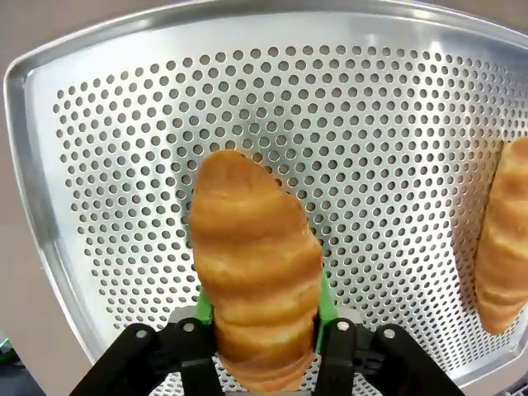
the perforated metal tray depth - 13.9 centimeters.
